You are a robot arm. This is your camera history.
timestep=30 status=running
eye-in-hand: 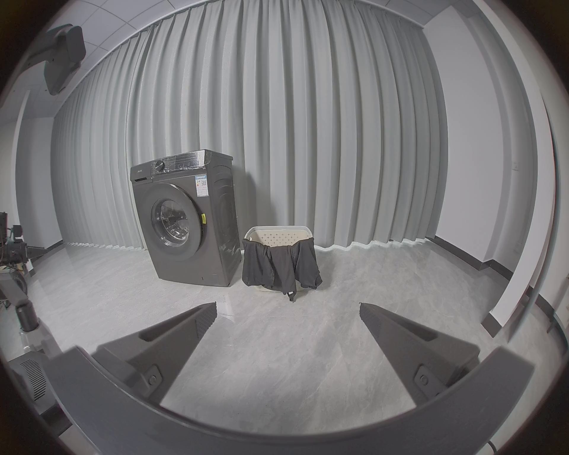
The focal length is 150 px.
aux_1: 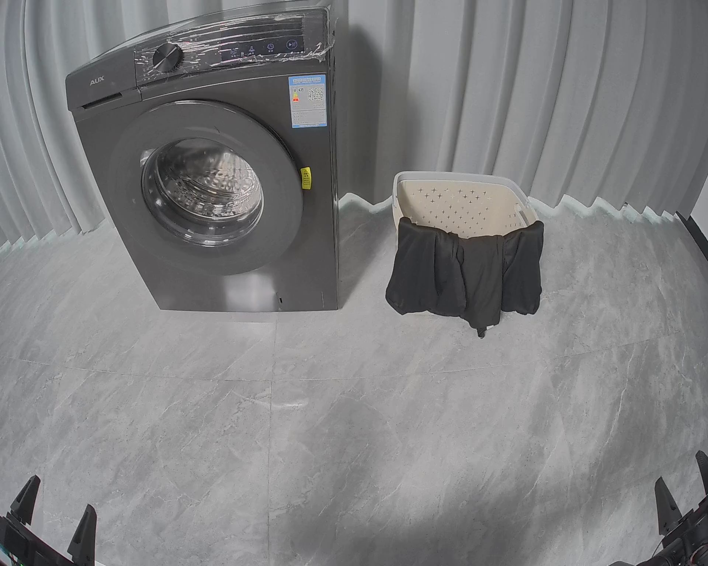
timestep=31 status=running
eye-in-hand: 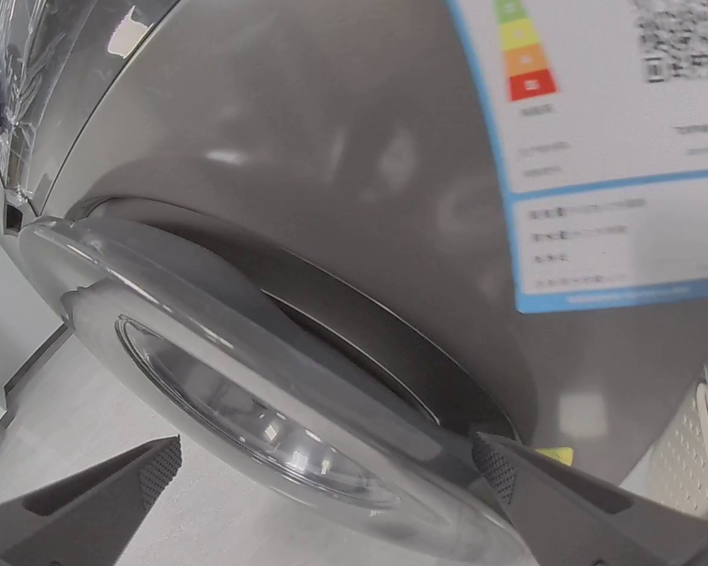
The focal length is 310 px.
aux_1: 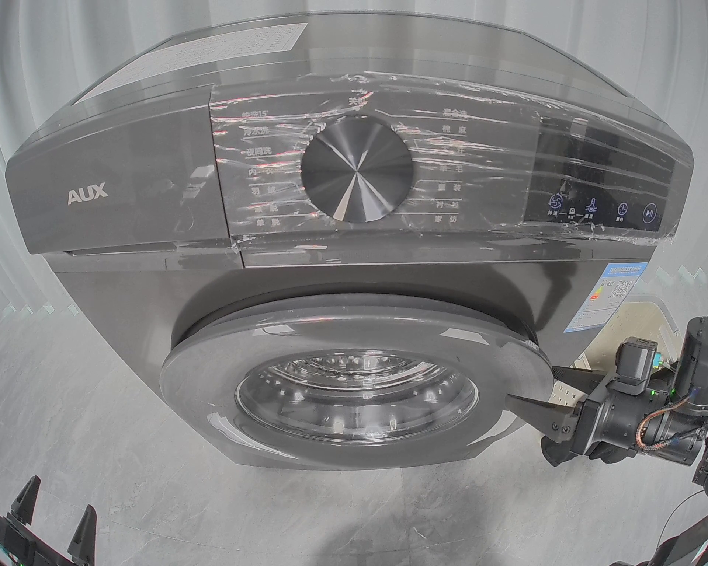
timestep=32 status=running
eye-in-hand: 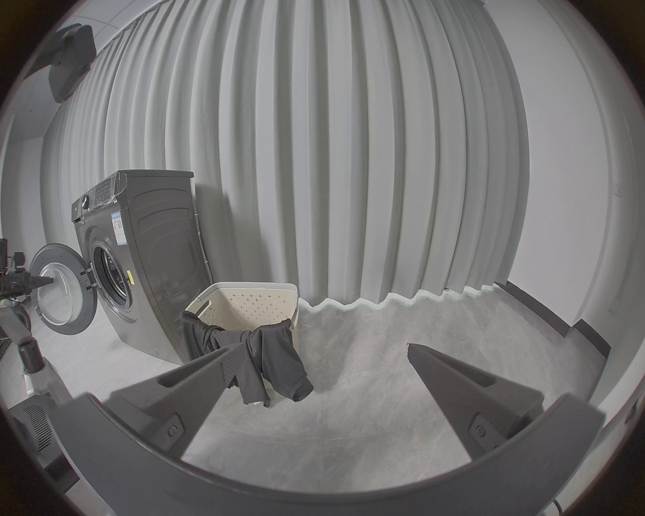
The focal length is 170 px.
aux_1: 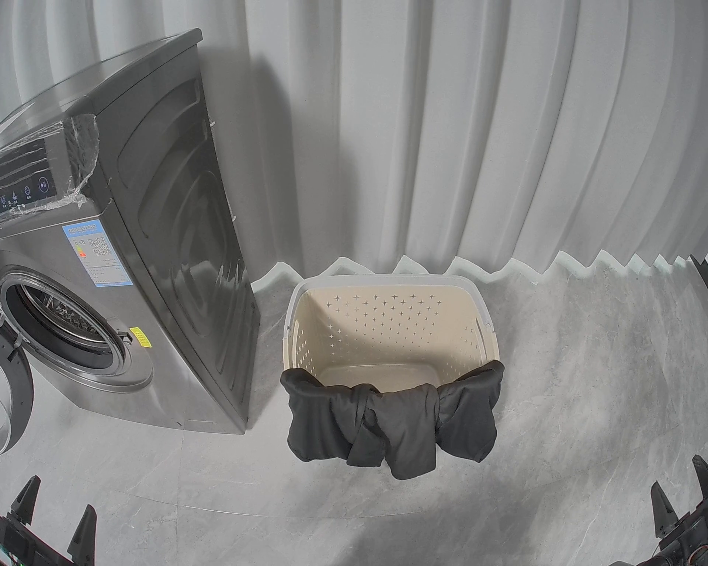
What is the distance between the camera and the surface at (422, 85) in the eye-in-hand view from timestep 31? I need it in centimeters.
Around 6.3cm.
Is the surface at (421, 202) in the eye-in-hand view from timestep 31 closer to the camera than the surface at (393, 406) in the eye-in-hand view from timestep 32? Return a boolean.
True
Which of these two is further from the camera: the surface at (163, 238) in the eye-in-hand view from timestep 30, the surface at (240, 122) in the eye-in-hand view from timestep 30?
The surface at (240, 122) in the eye-in-hand view from timestep 30.
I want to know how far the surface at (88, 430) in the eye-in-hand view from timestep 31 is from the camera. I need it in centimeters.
Around 112.4cm.
